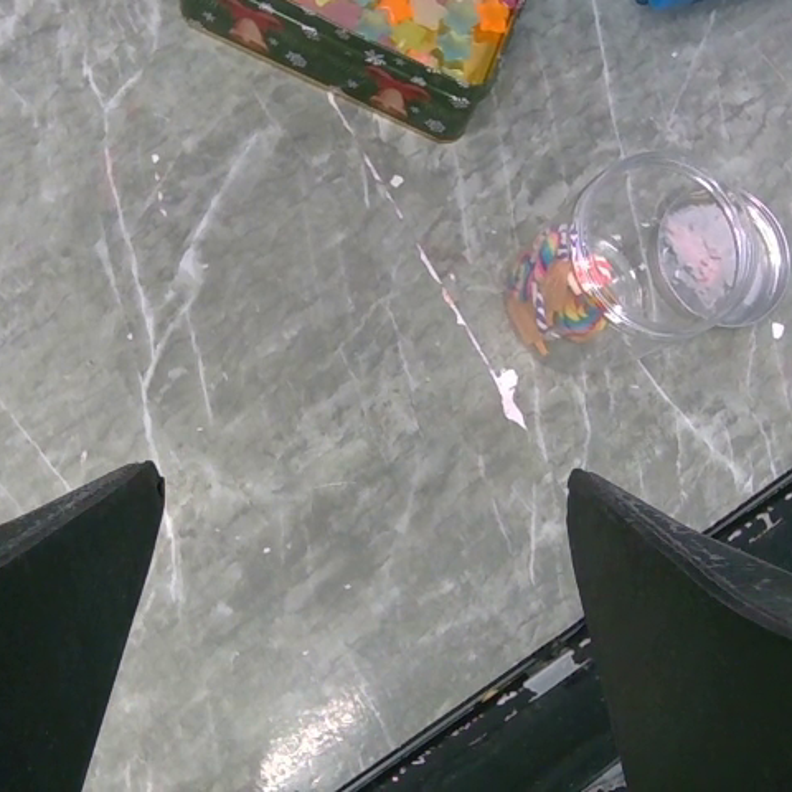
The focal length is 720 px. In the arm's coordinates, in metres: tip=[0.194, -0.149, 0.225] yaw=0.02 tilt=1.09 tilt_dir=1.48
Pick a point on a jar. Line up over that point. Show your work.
Jar: pixel (655, 268)
Where the gripper would land: (289, 513)
Offset right in the image ≈ 0.207 m
Offset up in the image ≈ 0.144 m
Image right, in the arm's axes = (cos(yaw), sin(yaw)) = (cos(0.02), sin(0.02)) = (1.000, 0.020)
Image up, in the arm's axes = (-sin(yaw), cos(yaw)) = (-0.020, 1.000)
Move = offset right * image right + offset up * image up = 0.207 * (1.000, 0.020) + 0.144 * (-0.020, 1.000) = (0.204, 0.148) m
Goal = tip + move = (0.194, -0.149) + (0.204, 0.148) = (0.398, -0.001) m
Distance to move = sqrt(0.204^2 + 0.148^2) = 0.252 m
Lined up before the move (within 0.02 m)? 0.252 >= 0.02, so no
